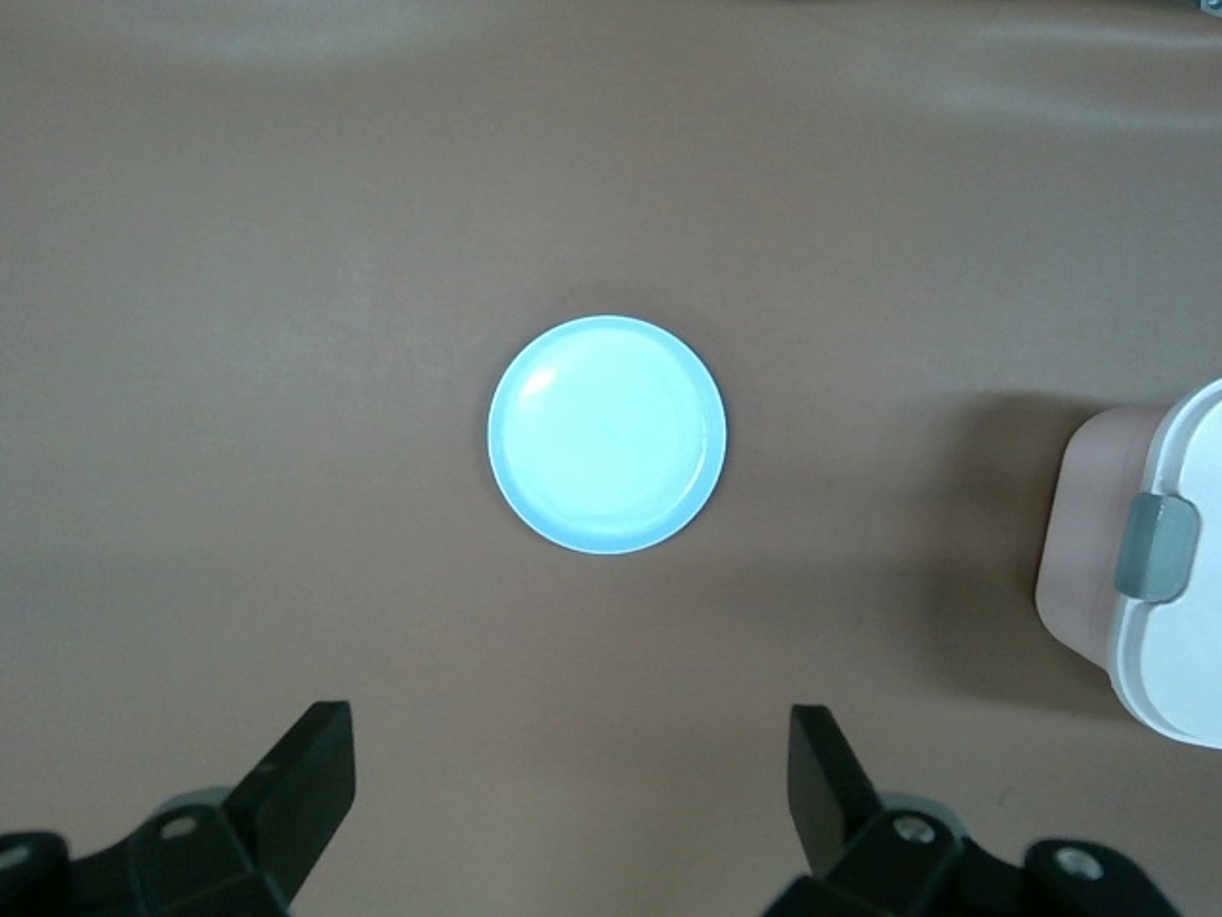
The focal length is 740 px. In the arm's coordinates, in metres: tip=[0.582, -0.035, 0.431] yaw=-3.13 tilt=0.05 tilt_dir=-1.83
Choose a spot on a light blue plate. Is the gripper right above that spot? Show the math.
Light blue plate: pixel (608, 415)
Where the gripper would land: (599, 520)
Offset right in the picture ≈ 0.009 m
Offset up in the picture ≈ 0.084 m
Picture right, in the arm's axes = (cos(yaw), sin(yaw)) = (cos(-3.13), sin(-3.13)) = (-1.000, -0.012)
Picture up, in the arm's axes = (-sin(yaw), cos(yaw)) = (0.012, -1.000)
Move = offset right * picture right + offset up * picture up = 0.009 * (-1.000, -0.012) + 0.084 * (0.012, -1.000) = (-0.008, -0.084) m
New position = tip + move = (0.582, -0.035) + (-0.008, -0.084) = (0.574, -0.119) m
Length of the move = sqrt((-0.008)^2 + (-0.084)^2) = 0.084 m
Lined up (within 0.02 m)? 0.084 >= 0.02, so no
